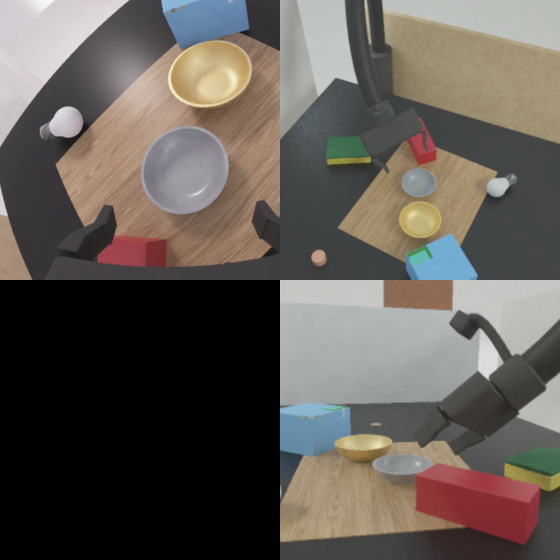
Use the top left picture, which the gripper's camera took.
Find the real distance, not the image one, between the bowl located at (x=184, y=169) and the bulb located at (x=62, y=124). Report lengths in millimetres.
Around 174 millimetres, point to point.

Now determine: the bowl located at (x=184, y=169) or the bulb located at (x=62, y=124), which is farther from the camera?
That's the bulb.

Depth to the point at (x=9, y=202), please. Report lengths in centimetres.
Roughly 34.7 centimetres from the viewpoint.

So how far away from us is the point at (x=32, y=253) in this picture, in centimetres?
27.5 centimetres, roughly.

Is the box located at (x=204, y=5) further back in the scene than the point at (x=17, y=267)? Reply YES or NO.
NO.

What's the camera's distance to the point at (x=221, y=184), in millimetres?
About 167 millimetres.

